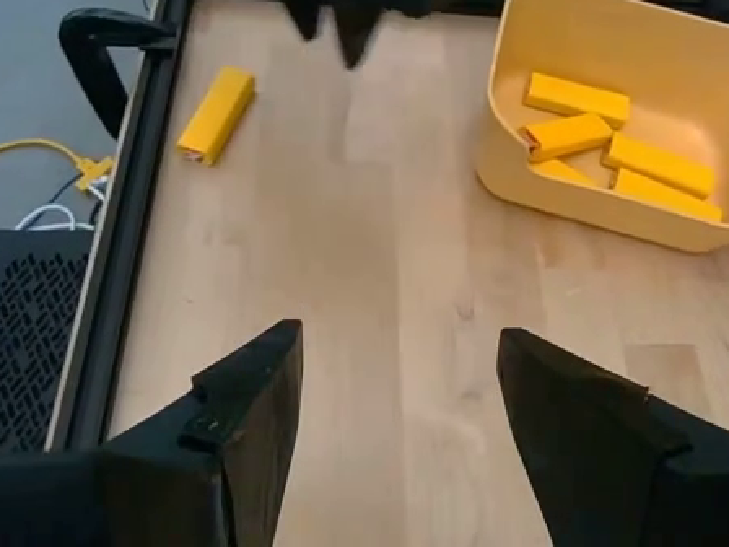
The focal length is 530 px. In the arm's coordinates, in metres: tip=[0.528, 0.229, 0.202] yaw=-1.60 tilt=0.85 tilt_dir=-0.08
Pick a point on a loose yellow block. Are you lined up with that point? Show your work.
Loose yellow block: at (215, 116)
Where the gripper would land if lowered straight down: (366, 471)
Gap right in the picture ≈ -0.103 m
Gap up in the picture ≈ 0.220 m
Picture right, in the arm's axes = (cos(yaw), sin(yaw)) = (cos(-1.60), sin(-1.60)) = (-0.029, -1.000)
Picture up, in the arm's axes = (-sin(yaw), cos(yaw)) = (1.000, -0.029)
Move = gap right × picture right + gap up × picture up = -0.103 × (-0.029, -1.000) + 0.220 × (1.000, -0.029) = (0.223, 0.097) m
Target = tip + move = (0.528, 0.229) + (0.223, 0.097) = (0.751, 0.326) m
Length of the move = √(0.223² + 0.097²) = 0.243 m
Lined up (within 0.02 m)? 0.243 ≥ 0.02, so no
